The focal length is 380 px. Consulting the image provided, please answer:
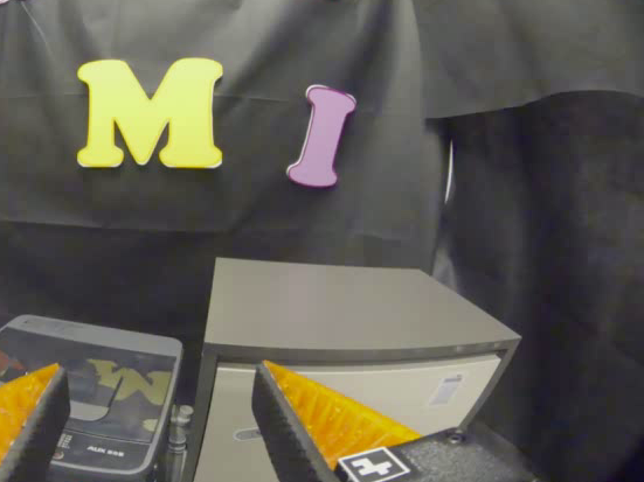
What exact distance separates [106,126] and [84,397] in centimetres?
70.2

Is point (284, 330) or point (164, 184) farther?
point (164, 184)

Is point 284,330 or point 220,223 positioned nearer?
point 284,330

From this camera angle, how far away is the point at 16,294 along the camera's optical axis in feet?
2.626

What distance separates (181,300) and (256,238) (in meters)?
0.277

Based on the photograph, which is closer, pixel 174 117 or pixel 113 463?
pixel 113 463

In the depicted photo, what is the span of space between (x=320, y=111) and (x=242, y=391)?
793 mm

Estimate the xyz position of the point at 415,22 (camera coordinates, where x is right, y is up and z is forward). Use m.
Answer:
(0.343, 0.666, 0.873)

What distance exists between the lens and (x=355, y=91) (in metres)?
0.928

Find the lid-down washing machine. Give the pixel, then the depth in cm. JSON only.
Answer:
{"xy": [76, 437], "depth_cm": 38.4}

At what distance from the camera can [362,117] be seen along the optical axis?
0.946m

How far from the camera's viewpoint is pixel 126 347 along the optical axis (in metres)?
0.599

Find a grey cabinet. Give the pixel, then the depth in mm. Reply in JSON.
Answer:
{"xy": [346, 312], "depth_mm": 444}

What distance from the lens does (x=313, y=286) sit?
0.544 metres

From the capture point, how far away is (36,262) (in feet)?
2.610

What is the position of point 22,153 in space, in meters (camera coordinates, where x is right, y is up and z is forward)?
(-0.736, 0.263, 0.706)

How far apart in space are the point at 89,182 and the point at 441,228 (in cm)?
92.2

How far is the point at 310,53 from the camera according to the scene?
0.873 metres

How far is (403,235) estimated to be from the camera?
100.6cm
